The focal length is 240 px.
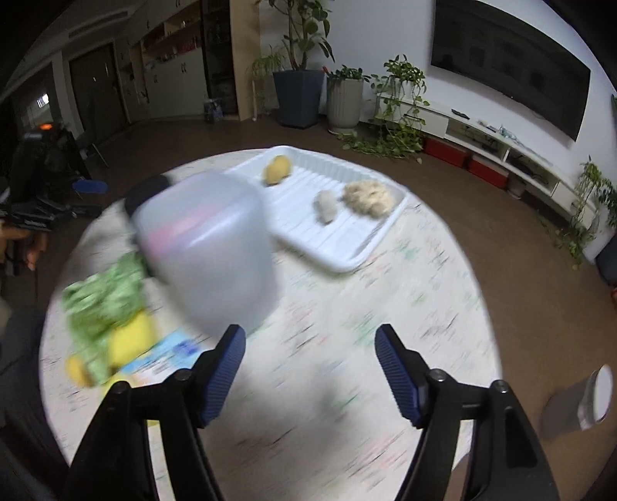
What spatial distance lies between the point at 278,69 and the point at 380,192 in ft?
6.748

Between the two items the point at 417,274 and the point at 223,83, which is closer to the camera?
the point at 417,274

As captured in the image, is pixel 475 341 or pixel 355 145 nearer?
pixel 475 341

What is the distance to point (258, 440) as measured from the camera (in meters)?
0.156

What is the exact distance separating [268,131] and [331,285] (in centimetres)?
197.0

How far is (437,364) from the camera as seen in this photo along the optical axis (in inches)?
7.66

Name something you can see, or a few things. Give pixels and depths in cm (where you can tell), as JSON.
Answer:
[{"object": "trash can", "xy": [597, 397]}, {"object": "translucent plastic tub", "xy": [207, 247], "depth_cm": 13.4}, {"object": "small whitish tuft", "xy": [327, 206], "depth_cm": 31.7}, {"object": "yellow soft toy", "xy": [275, 168], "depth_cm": 36.4}, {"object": "white ridged tray", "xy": [347, 254]}]

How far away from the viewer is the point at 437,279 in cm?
26.0

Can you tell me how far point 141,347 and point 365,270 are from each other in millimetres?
257

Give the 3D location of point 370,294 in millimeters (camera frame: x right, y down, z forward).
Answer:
(66, 29, 249)

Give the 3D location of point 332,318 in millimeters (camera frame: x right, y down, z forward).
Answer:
(24, 51, 232)

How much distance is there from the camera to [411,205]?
1.149 ft

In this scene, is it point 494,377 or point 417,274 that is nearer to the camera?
point 494,377

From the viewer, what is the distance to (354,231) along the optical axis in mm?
309

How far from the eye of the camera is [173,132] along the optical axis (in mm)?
2081

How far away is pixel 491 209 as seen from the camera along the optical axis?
1.143 meters

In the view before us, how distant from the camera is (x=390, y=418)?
0.167 m

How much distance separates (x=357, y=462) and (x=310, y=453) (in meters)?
0.040
